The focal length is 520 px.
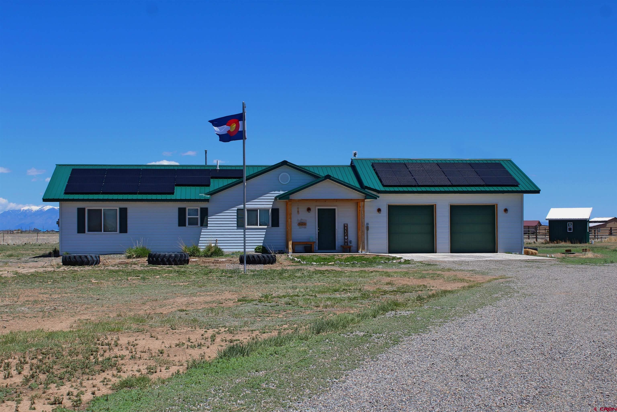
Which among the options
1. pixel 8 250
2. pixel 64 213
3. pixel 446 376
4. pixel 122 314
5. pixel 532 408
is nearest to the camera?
pixel 532 408

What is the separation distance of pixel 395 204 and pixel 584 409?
20947 mm

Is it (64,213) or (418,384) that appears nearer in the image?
(418,384)

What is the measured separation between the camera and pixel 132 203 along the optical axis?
24.8 metres

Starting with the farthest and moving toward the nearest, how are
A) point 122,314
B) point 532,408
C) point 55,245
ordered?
point 55,245
point 122,314
point 532,408

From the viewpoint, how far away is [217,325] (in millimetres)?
8336

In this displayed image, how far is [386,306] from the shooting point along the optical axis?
9.57 m

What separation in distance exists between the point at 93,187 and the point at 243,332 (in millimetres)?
19607

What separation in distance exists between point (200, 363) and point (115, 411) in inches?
57.2

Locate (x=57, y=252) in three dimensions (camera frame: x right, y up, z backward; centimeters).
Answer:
(-1206, -224, -2500)

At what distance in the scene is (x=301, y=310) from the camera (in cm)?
970

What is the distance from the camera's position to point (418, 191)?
25031mm

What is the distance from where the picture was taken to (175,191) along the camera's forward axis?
25328mm

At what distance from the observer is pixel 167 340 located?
7312 mm

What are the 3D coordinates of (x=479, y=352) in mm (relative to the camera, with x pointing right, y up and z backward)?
(2077, -1775, -6312)

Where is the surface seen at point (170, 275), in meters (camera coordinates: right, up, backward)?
(-4.30, -2.15, -16.23)

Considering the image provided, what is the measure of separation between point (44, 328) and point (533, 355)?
700 centimetres

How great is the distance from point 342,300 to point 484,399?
6090 millimetres

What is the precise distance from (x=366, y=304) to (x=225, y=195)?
15972 mm

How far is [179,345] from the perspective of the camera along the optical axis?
7.03 m

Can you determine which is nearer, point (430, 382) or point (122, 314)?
point (430, 382)

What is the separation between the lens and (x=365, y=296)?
1134 cm

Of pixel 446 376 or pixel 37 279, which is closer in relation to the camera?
pixel 446 376
